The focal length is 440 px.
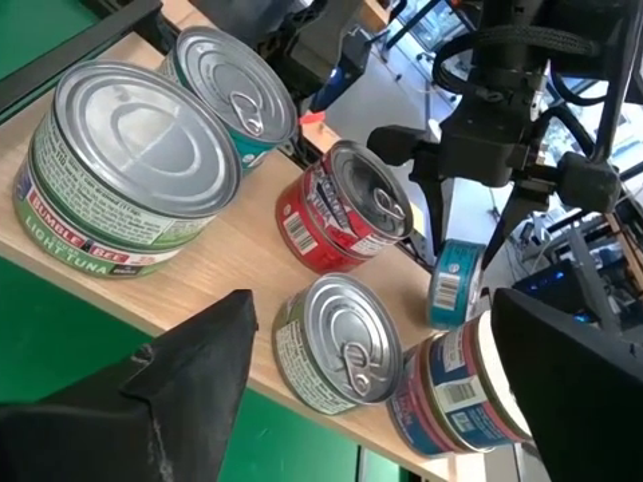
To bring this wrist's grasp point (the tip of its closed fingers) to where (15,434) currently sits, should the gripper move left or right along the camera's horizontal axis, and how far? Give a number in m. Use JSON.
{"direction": "left", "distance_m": 0.042}

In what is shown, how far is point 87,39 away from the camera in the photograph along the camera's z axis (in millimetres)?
246

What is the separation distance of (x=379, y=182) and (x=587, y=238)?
381.3 centimetres

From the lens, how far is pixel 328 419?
0.892 ft

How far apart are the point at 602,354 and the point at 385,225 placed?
0.783 feet

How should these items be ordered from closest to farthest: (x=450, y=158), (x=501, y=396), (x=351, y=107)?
(x=501, y=396)
(x=450, y=158)
(x=351, y=107)

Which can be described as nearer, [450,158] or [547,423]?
[547,423]

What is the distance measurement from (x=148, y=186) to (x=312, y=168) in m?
0.15

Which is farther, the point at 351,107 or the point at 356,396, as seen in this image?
the point at 351,107

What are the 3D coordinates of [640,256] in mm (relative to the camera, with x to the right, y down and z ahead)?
(2245, 108, 2923)

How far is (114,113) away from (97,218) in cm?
4.7

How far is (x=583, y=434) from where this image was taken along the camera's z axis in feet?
0.24

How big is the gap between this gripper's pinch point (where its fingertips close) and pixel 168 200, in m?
0.12

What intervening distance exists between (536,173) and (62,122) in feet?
0.96

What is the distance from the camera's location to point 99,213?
0.18 meters

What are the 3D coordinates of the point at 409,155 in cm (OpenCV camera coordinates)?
(7.1, -6.9, 34.9)

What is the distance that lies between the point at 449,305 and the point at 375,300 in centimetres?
8.1

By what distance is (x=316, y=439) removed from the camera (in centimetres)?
44.3

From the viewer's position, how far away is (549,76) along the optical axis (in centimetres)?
30.8

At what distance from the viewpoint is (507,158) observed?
27.5 centimetres

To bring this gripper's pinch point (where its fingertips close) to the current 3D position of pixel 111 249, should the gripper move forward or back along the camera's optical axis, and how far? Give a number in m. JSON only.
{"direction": "forward", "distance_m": 0.089}

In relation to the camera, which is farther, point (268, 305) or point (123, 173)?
point (268, 305)

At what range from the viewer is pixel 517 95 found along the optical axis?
290 millimetres

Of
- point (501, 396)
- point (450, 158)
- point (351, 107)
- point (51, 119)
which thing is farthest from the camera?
point (351, 107)

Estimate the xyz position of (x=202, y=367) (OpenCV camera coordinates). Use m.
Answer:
(-0.020, 0.021, 0.075)

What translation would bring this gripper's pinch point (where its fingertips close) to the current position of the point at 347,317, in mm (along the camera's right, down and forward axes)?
(1, 32, 174)

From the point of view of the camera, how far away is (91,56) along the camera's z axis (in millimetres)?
251
